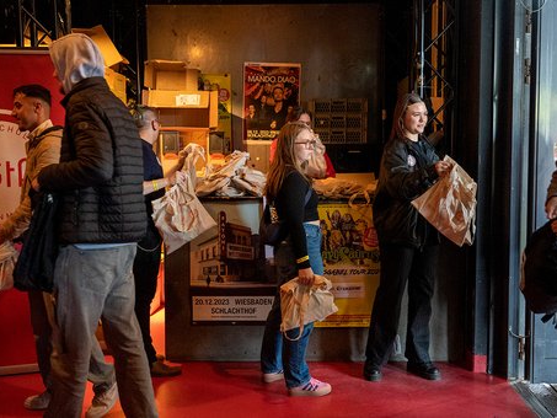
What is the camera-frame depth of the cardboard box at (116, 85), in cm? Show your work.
Edges: (109, 68), (126, 103)
Actual size across the view ≈ 36.9 cm
Apparent size = √((126 - 109)² + (103 - 68)²) = 39 px
Focal length ≈ 620 px
Depth = focal length · actual size / apparent size = 620 · 36.9 / 39 = 586.6 cm
